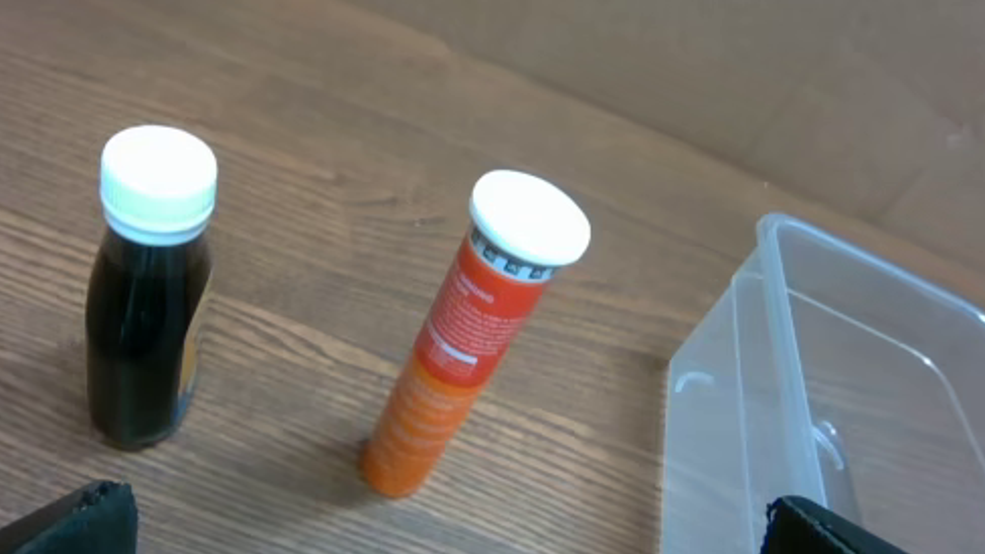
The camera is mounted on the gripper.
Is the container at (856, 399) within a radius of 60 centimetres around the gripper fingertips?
Yes
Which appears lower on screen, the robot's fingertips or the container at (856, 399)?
The robot's fingertips
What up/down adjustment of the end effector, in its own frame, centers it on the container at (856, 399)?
Down 14.4 centimetres
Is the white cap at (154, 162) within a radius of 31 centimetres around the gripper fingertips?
Yes
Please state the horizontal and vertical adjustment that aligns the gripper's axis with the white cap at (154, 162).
Left 7.7 centimetres, up 2.6 centimetres
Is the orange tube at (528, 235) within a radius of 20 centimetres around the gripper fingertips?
Yes
